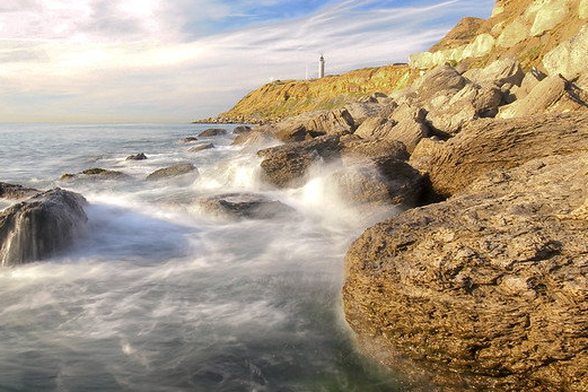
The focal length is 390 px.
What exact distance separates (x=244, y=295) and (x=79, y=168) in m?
18.9

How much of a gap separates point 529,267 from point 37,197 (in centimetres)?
910

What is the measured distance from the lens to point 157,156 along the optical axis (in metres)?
27.3

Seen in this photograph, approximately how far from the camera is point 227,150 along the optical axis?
28263 millimetres

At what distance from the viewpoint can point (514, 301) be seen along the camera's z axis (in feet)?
11.3

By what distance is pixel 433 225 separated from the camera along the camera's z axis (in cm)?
446

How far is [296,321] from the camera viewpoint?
17.4ft

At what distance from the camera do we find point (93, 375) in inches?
178

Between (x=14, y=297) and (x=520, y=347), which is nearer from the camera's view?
(x=520, y=347)

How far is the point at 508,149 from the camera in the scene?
23.3 feet

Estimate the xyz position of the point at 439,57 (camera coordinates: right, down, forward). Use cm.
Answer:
(1951, -1866, 5174)

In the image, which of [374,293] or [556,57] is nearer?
[374,293]

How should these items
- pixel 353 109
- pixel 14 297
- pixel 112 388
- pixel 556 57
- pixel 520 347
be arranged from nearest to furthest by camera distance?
pixel 520 347 → pixel 112 388 → pixel 14 297 → pixel 556 57 → pixel 353 109

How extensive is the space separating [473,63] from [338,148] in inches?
1420

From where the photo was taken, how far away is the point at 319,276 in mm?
6595

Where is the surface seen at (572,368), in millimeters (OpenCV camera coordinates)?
(2261, 1391, 3242)

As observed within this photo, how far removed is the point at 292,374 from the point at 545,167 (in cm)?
409

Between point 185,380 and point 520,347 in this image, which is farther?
point 185,380

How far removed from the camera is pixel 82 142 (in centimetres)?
3996

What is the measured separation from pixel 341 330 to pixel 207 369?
165cm

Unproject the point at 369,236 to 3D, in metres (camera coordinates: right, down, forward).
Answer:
(0.92, 0.48, 4.82)

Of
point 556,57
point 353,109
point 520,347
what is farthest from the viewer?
point 353,109

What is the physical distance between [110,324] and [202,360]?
68.7 inches
